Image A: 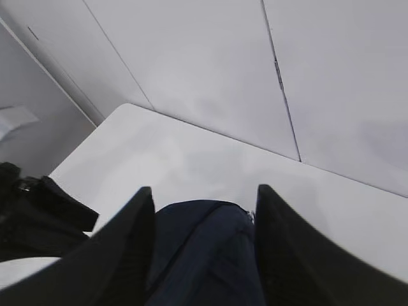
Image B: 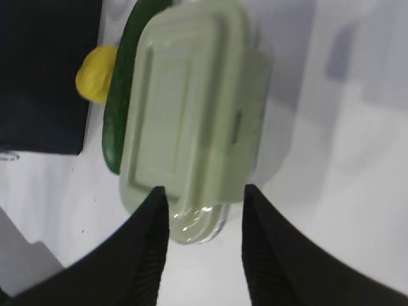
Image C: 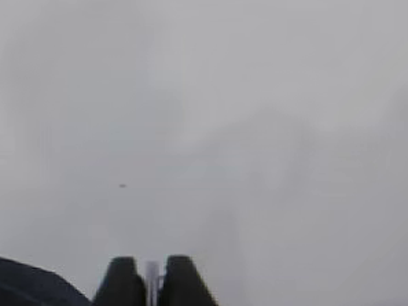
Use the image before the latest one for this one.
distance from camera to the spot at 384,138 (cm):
16.6
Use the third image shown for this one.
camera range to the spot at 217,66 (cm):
35.9
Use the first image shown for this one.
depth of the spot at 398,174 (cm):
39.5
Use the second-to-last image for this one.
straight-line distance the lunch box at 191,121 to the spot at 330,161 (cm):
8.5
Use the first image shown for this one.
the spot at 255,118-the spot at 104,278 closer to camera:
spot at 104,278
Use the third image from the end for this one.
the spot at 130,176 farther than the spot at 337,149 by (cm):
21.9
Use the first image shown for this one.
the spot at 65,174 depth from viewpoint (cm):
73.7
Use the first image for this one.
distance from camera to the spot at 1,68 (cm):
87.5
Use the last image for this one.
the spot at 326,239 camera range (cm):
29.9
